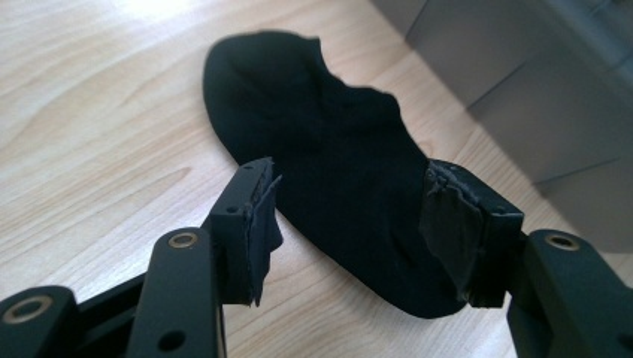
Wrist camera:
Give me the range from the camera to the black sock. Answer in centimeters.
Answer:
16.4
